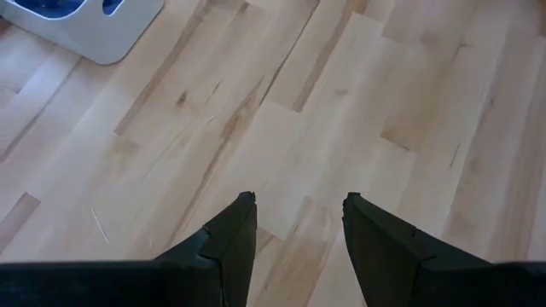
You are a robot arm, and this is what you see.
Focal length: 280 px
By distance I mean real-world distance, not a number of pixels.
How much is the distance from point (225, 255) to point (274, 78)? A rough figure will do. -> About 28cm.
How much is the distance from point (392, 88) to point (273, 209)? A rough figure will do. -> About 19cm.
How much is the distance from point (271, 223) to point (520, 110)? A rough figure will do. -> About 30cm.
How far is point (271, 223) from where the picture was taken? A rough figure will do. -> About 27cm.
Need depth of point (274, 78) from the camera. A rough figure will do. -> About 32cm.
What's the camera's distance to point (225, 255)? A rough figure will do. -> About 6cm.
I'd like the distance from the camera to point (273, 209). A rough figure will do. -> About 27cm.
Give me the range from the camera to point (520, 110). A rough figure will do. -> About 30cm.
